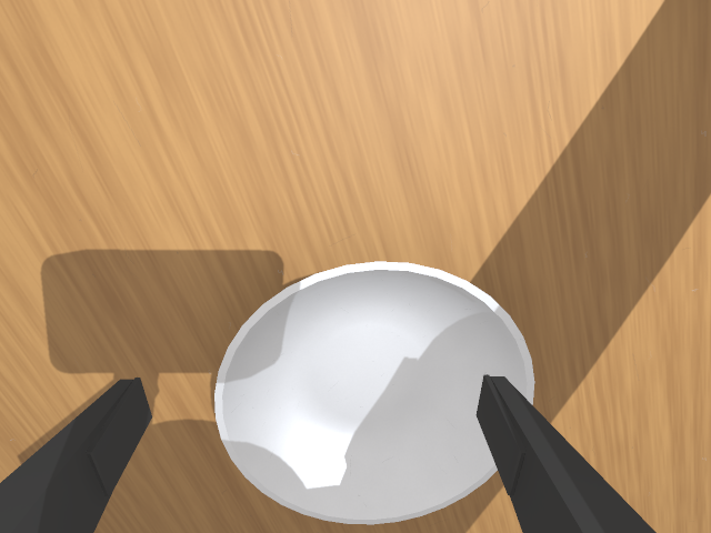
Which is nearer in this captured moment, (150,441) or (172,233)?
(172,233)

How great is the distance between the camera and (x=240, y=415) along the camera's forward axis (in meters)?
0.162

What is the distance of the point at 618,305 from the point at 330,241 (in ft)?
0.431

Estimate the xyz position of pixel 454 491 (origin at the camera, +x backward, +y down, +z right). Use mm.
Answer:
(-178, 99, 43)

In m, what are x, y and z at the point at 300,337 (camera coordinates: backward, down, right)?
(-0.169, 0.030, -0.024)

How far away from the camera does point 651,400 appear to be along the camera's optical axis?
204 mm

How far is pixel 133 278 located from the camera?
0.159 metres

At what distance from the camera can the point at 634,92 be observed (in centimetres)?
15.2

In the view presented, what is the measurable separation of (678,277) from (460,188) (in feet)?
0.351

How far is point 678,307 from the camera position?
0.612 feet

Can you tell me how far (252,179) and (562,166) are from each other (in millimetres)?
120

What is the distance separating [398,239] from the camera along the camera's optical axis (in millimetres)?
164

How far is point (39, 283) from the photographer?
0.513ft

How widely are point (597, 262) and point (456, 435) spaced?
0.321 feet

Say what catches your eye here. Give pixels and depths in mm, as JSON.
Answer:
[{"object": "bowl", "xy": [368, 391], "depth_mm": 184}]

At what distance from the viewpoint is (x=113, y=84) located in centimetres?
13.4

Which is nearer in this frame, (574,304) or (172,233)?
(172,233)
